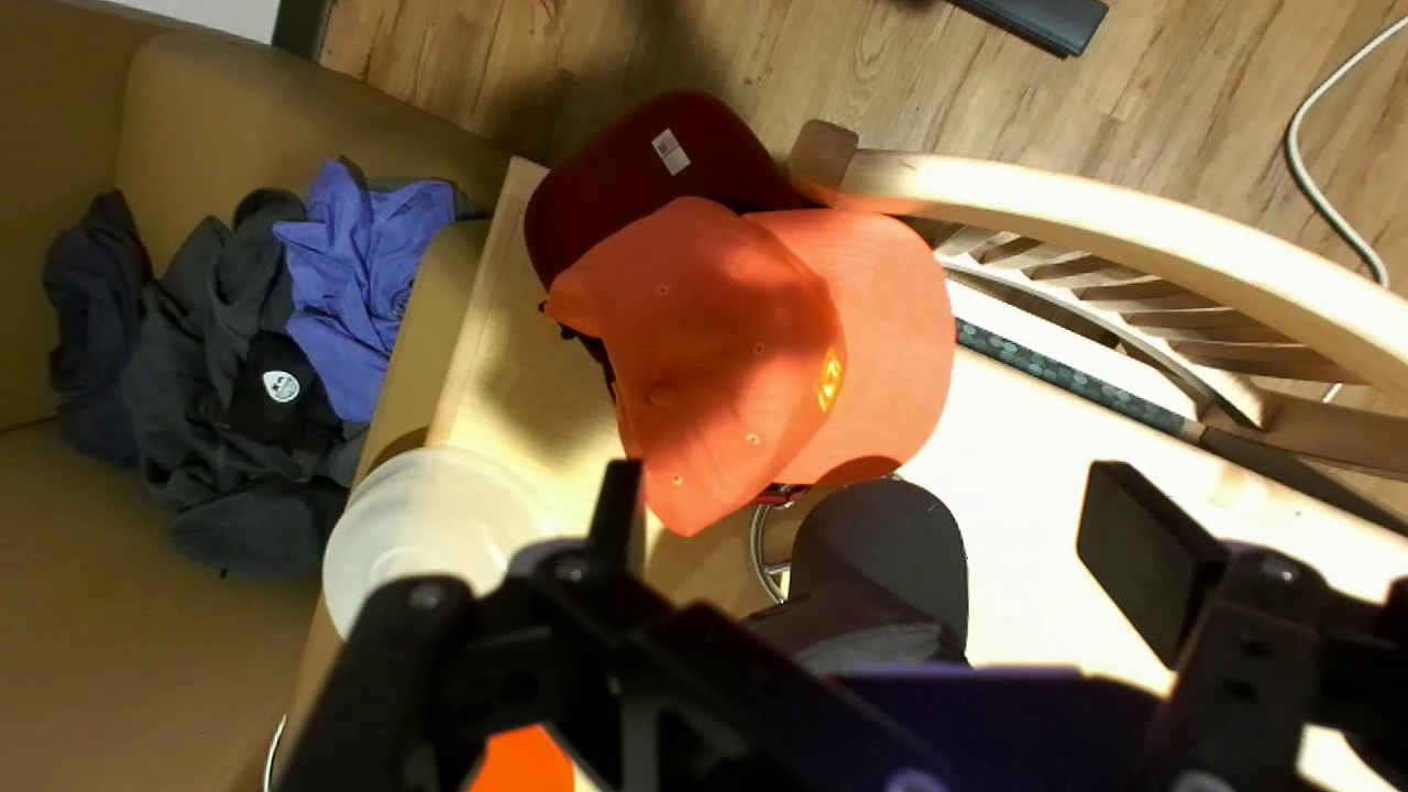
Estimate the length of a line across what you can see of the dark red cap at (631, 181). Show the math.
Physical size ≈ 16.6 cm
Edge pixels: (526, 213), (761, 144)
Size in the image = √((761 - 526)² + (213 - 144)²) = 245 px
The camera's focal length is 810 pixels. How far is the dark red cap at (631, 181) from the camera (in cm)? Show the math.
Distance from the camera = focal length × physical size / size in the image = 810 × 16.6 / 245 = 54.9 cm
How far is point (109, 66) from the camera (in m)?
0.966
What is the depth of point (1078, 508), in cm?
54.3
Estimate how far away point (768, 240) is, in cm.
44.3
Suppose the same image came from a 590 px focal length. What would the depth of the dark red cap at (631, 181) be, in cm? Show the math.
Distance from the camera = focal length × physical size / size in the image = 590 × 16.6 / 245 = 40.0 cm
